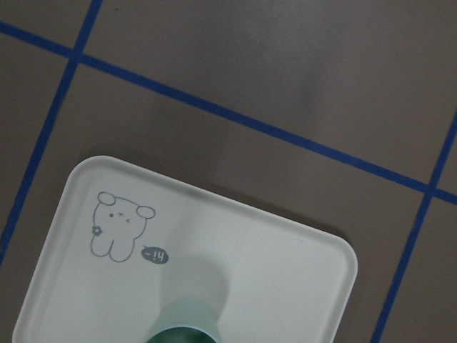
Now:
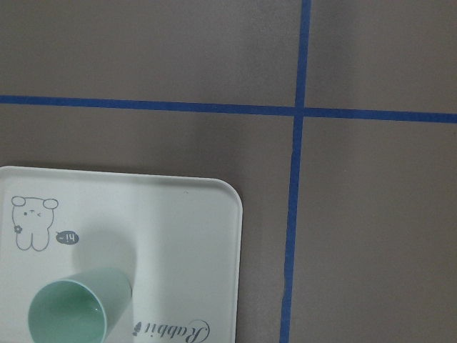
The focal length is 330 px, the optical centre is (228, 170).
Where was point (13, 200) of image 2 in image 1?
[100, 196]
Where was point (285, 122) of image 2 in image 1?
[414, 196]
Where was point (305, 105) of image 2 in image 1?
[438, 186]
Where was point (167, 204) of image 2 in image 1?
[277, 247]
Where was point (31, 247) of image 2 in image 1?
[107, 255]
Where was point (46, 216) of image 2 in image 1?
[136, 224]
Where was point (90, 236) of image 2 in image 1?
[182, 259]
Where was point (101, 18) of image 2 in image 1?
[260, 24]
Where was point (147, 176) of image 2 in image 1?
[266, 213]
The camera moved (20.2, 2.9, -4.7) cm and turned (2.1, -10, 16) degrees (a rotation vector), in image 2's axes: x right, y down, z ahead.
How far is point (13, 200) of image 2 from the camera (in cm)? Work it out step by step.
Same point in image 1: (100, 196)
Lens distortion: small
Without the rotation = (100, 196) rotated by (-2.1, 10, -16) degrees = (174, 232)
Parallax in x = 174 - 13 = 161 px
Pixels from centre = 174 - 228 = -54 px
Depth = (focal length * move right - pixels from centre * move ahead) / parallax = (330 * 20.2 - (-54) * (-4.7)) / 161 = (6666 - 253.8) / 161 = 6412.2 / 161 = 39.8 cm
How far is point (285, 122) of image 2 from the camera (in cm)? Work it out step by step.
Same point in image 1: (414, 196)
Lens distortion: small
Without the rotation = (414, 196) rotated by (-2.1, 10, -16) degrees = (500, 144)
Parallax in x = 500 - 285 = 215 px
Pixels from centre = 500 - 228 = 272 px
Depth = (focal length * move right - pixels from centre * move ahead) / parallax = (330 * 20.2 - 272 * (-4.7)) / 215 = (6666 - (-1278.4)) / 215 = 7944.4 / 215 = 37.0 cm
